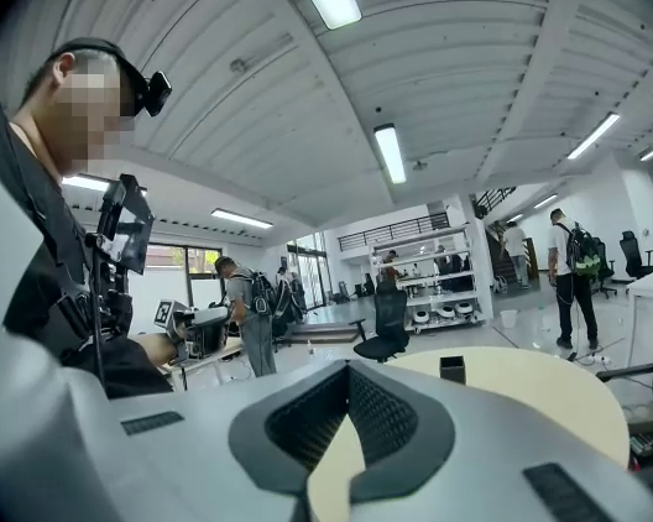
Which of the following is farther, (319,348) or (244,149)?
(319,348)

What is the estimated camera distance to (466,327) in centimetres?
277.7

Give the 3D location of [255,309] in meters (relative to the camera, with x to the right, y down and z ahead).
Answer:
(-0.709, 0.478, 1.782)

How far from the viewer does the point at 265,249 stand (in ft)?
16.973

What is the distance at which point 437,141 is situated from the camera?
2.021 meters

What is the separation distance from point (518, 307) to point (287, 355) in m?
4.773

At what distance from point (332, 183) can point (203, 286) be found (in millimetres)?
3602

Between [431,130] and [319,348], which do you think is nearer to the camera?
[431,130]

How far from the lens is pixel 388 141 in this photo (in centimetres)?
160.4

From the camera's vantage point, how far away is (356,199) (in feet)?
12.097

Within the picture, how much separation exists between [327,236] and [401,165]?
3.706 meters

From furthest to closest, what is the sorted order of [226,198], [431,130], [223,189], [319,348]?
[319,348], [226,198], [223,189], [431,130]

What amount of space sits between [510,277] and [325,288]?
5405mm

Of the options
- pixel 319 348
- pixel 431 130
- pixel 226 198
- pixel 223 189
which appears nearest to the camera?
pixel 431 130

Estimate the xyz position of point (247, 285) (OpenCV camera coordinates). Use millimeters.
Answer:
(-770, 232, 1775)

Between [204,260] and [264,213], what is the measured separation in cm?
190.7

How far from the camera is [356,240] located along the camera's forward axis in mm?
5304

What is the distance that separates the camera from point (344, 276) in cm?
539.8

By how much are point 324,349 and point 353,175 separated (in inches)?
122.32

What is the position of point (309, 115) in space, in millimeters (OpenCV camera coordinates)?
(-193, -1434, 1599)

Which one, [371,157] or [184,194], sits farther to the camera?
[184,194]

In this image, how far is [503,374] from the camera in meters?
0.466

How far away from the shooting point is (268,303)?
1861 millimetres
